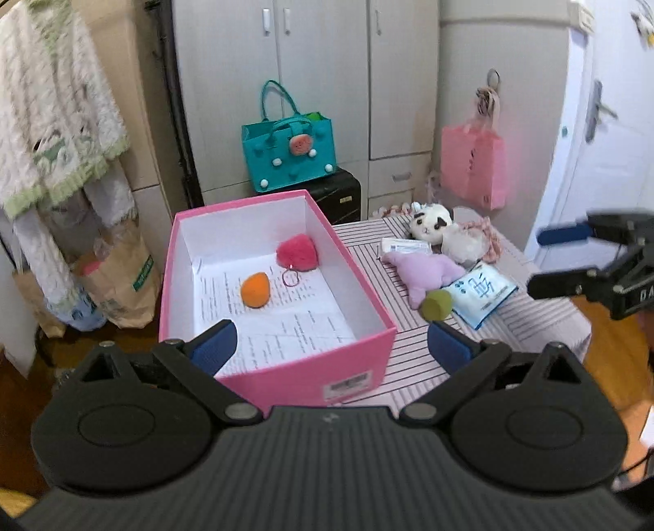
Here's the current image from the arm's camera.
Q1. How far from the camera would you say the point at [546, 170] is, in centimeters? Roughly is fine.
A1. 76

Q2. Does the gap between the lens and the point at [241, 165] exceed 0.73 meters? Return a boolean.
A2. True

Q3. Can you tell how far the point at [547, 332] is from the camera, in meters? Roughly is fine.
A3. 0.35

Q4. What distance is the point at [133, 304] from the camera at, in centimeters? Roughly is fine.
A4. 94

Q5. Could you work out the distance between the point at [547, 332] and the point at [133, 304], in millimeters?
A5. 1192

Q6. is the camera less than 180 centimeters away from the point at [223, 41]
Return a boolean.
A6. True

